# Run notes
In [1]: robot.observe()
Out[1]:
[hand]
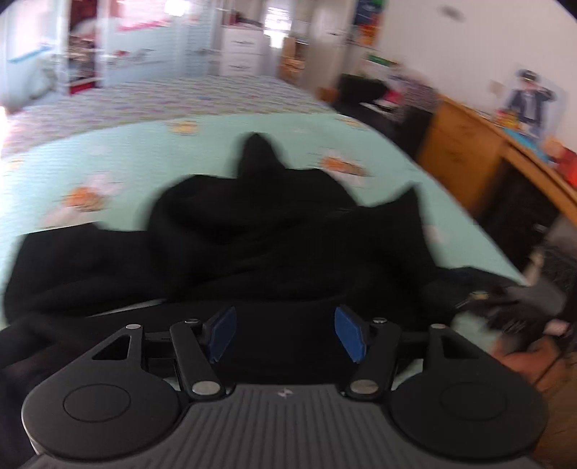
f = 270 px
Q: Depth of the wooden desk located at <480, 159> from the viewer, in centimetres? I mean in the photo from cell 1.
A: 91.0 centimeters
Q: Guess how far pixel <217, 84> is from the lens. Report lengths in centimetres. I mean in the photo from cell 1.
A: 103.8 centimeters
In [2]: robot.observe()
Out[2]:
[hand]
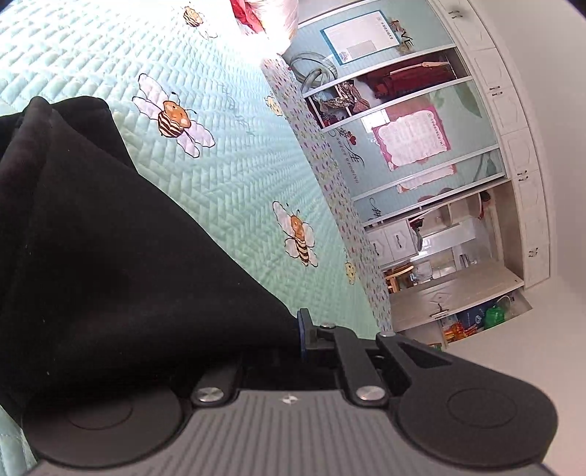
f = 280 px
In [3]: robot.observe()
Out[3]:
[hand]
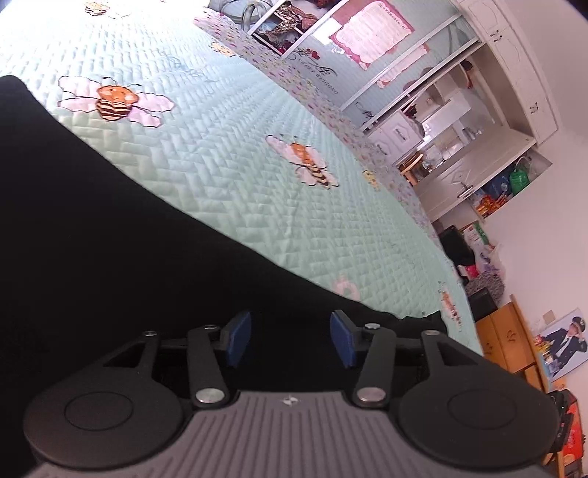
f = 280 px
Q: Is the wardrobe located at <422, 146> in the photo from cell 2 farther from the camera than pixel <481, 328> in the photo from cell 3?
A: yes
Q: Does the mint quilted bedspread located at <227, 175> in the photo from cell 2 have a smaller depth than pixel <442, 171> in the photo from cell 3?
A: yes
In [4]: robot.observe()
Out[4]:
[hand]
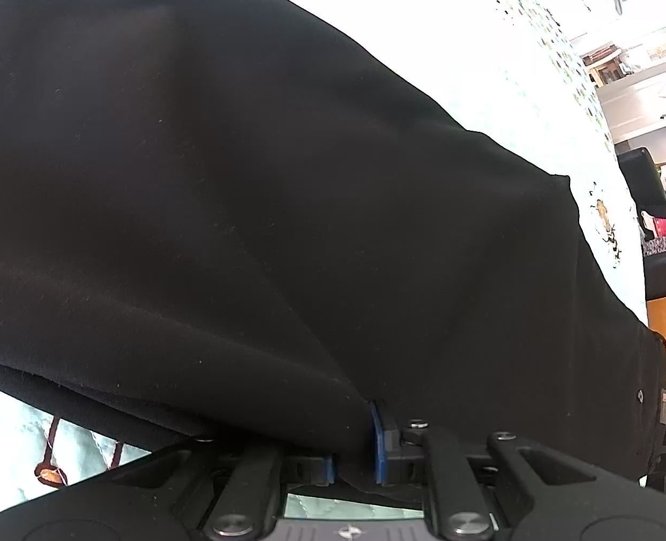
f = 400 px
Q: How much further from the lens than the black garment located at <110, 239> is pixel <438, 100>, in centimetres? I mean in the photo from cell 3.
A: 205.0 centimeters
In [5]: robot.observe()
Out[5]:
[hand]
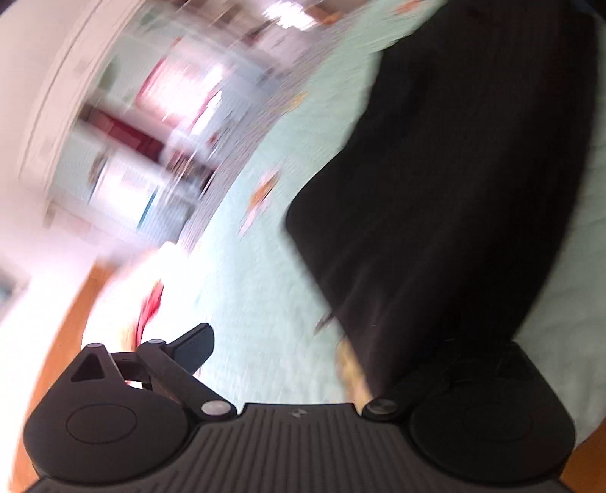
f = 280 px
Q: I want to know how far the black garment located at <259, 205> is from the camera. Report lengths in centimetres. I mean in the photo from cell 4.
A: 15.3 centimeters
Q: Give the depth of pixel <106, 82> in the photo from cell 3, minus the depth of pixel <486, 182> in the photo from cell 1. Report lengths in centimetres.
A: -71.3 centimeters
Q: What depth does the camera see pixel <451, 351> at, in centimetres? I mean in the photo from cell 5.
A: 8.3 centimeters
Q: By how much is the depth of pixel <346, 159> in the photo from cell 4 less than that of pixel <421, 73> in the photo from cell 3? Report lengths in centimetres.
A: 164.4 centimeters
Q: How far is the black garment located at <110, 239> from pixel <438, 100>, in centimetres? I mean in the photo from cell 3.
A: 303.8 centimeters
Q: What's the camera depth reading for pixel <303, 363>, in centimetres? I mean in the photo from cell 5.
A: 21.2 centimeters
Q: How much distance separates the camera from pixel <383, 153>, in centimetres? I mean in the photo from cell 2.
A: 223.7 centimeters
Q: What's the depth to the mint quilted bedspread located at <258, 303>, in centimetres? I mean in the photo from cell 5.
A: 33.0 centimeters
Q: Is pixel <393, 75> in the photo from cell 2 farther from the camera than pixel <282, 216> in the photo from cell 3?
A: yes
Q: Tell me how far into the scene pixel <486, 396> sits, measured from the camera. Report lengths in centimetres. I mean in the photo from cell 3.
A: 5.0 centimeters
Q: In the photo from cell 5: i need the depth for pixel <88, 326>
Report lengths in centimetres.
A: 103.6 centimeters
